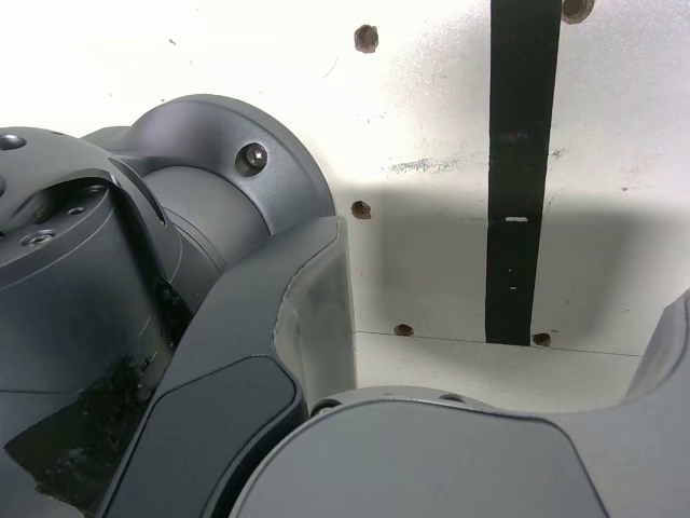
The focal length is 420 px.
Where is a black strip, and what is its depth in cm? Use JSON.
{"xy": [525, 27], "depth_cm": 12.9}
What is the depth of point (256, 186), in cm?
16.5
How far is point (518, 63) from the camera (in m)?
0.14
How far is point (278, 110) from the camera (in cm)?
16.7
